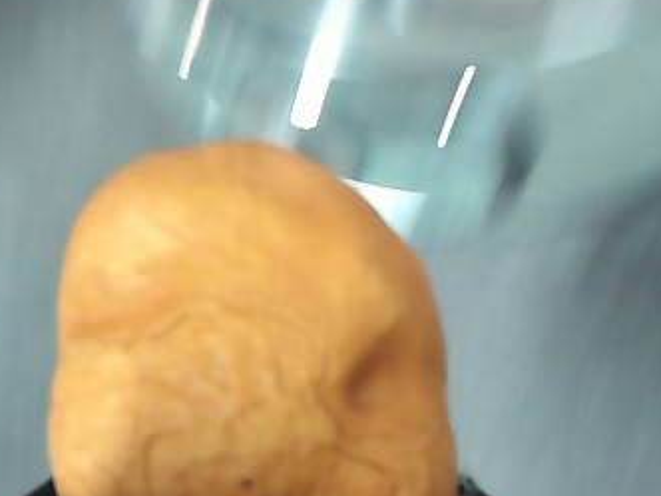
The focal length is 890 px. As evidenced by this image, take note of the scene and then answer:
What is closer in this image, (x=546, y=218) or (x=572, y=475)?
(x=572, y=475)

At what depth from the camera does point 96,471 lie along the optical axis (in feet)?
0.323

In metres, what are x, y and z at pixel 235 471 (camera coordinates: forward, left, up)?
(0.094, 0.010, -0.024)

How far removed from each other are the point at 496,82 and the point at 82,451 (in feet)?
0.488

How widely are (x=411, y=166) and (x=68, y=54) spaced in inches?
7.56

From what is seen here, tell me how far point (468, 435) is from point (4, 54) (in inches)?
9.85

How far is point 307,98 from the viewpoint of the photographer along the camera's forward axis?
235 mm

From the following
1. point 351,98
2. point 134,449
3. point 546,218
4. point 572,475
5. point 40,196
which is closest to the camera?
point 134,449

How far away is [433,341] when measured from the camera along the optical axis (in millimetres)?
113

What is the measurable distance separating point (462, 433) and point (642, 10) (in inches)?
6.23

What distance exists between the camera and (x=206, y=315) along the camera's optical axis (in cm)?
9.9

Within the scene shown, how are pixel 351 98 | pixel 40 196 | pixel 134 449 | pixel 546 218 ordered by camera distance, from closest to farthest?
pixel 134 449
pixel 351 98
pixel 546 218
pixel 40 196

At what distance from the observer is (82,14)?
0.384 metres

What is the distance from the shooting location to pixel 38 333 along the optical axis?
0.350 metres

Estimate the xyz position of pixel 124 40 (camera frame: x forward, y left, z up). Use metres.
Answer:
(0.377, 0.086, 0.086)

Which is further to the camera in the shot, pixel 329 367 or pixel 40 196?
pixel 40 196

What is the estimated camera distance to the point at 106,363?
0.101m

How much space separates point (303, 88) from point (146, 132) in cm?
14.9

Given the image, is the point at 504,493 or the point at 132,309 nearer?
the point at 132,309

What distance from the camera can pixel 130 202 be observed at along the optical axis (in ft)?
0.350

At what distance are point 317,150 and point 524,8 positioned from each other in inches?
2.64

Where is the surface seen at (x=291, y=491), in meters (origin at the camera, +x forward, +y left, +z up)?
(0.096, 0.004, -0.026)

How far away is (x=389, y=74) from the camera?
222mm
